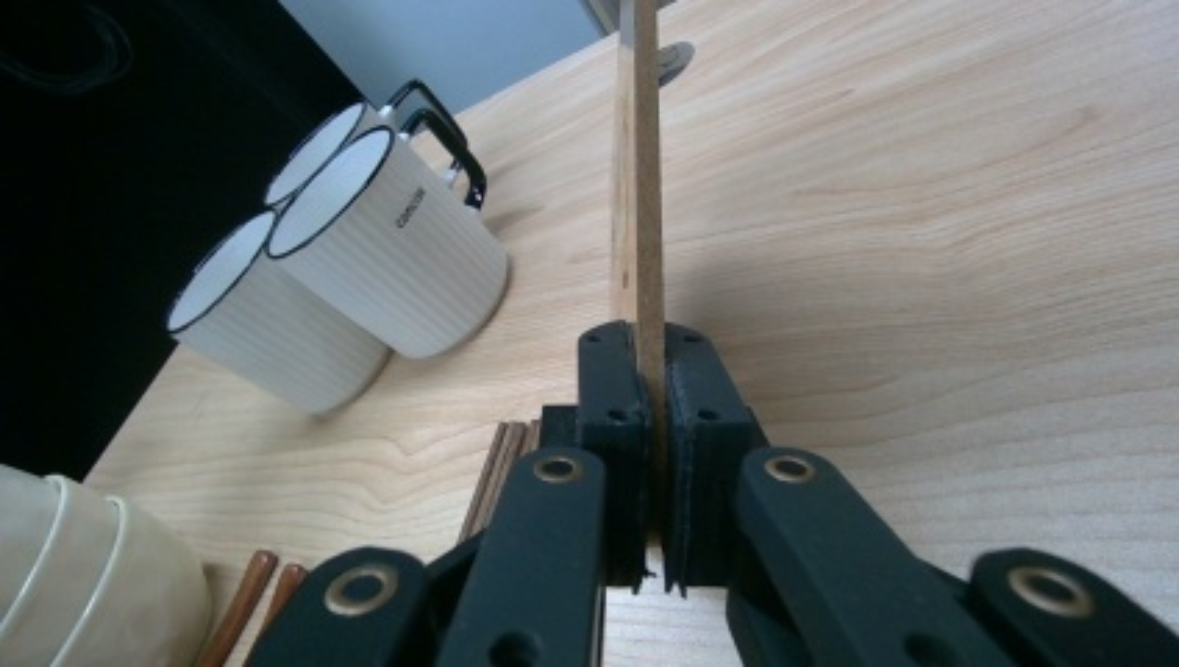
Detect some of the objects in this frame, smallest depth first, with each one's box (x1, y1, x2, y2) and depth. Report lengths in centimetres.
- brown wooden chopsticks: [459, 420, 539, 542]; 25.7 cm
- white ribbed mug: [267, 111, 509, 359]; 27.2 cm
- white bowl: [53, 497, 211, 667]; 27.3 cm
- brown wooden chopsticks: [197, 550, 306, 667]; 28.5 cm
- white ribbed mug: [167, 211, 389, 414]; 30.0 cm
- white ribbed mug: [264, 78, 467, 211]; 38.7 cm

